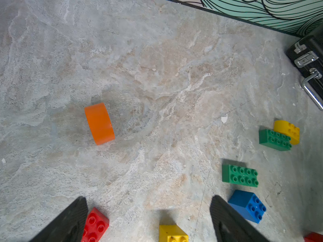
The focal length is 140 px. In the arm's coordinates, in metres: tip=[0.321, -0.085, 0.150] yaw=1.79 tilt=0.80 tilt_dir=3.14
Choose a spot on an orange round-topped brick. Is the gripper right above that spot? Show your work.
Orange round-topped brick: at (99, 123)
Where the gripper would land: (130, 182)
Gap right in the picture ~ -0.053 m
Gap up in the picture ~ 0.081 m
Picture right, in the arm's axes = (cos(yaw), sin(yaw)) = (cos(1.79), sin(1.79)) = (-0.217, 0.976)
Picture up, in the arm's axes = (-sin(yaw), cos(yaw)) = (-0.976, -0.217)
Move = gap right * picture right + gap up * picture up = -0.053 * (-0.217, 0.976) + 0.081 * (-0.976, -0.217) = (-0.068, -0.069) m
Goal = tip + move = (0.321, -0.085) + (-0.068, -0.069) = (0.253, -0.154) m
Distance to move = sqrt((-0.068)**2 + (-0.069)**2) = 0.097 m
Lined up (within 0.02 m)? 0.097 >= 0.02, so no
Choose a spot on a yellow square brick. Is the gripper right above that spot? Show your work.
Yellow square brick: at (173, 233)
Where the gripper would land: (130, 182)
Gap right in the picture ~ 0.063 m
Gap up in the picture ~ -0.064 m
Picture right, in the arm's axes = (cos(yaw), sin(yaw)) = (cos(1.79), sin(1.79)) = (-0.217, 0.976)
Picture up, in the arm's axes = (-sin(yaw), cos(yaw)) = (-0.976, -0.217)
Move = gap right * picture right + gap up * picture up = 0.063 * (-0.217, 0.976) + (-0.064) * (-0.976, -0.217) = (0.049, 0.075) m
Goal = tip + move = (0.321, -0.085) + (0.049, 0.075) = (0.370, -0.010) m
Distance to move = sqrt(0.049**2 + 0.075**2) = 0.090 m
Lined up (within 0.02 m)? 0.090 >= 0.02, so no
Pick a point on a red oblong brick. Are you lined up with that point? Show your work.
Red oblong brick: at (94, 225)
Where the gripper would land: (130, 182)
Gap right in the picture ~ -0.048 m
Gap up in the picture ~ -0.049 m
Picture right, in the arm's axes = (cos(yaw), sin(yaw)) = (cos(1.79), sin(1.79)) = (-0.217, 0.976)
Picture up, in the arm's axes = (-sin(yaw), cos(yaw)) = (-0.976, -0.217)
Move = gap right * picture right + gap up * picture up = -0.048 * (-0.217, 0.976) + (-0.049) * (-0.976, -0.217) = (0.058, -0.036) m
Goal = tip + move = (0.321, -0.085) + (0.058, -0.036) = (0.379, -0.121) m
Distance to move = sqrt(0.058**2 + (-0.036)**2) = 0.068 m
Lined up (within 0.02 m)? 0.068 >= 0.02, so no
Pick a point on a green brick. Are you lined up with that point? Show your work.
Green brick: at (274, 140)
Where the gripper would land: (130, 182)
Gap right in the picture ~ 0.307 m
Gap up in the picture ~ 0.075 m
Picture right, in the arm's axes = (cos(yaw), sin(yaw)) = (cos(1.79), sin(1.79)) = (-0.217, 0.976)
Picture up, in the arm's axes = (-sin(yaw), cos(yaw)) = (-0.976, -0.217)
Move = gap right * picture right + gap up * picture up = 0.307 * (-0.217, 0.976) + 0.075 * (-0.976, -0.217) = (-0.140, 0.283) m
Goal = tip + move = (0.321, -0.085) + (-0.140, 0.283) = (0.181, 0.198) m
Distance to move = sqrt((-0.140)**2 + 0.283**2) = 0.316 m
Lined up (within 0.02 m)? 0.316 >= 0.02, so no
